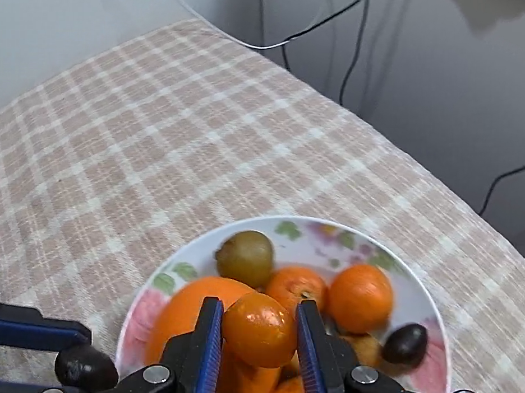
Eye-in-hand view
Which one's further back, the dark fruit seen at [405, 343] or the small orange?
(a) the small orange
(b) the dark fruit
Answer:
b
How wide is the small orange from the gripper's point of view?
(a) 4 cm
(b) 3 cm
Answer:
b
Compare the depth of the beige checked cloth and the greenish fruit seen at [245, 252]. Which is farther?
(a) the beige checked cloth
(b) the greenish fruit
Answer:
a
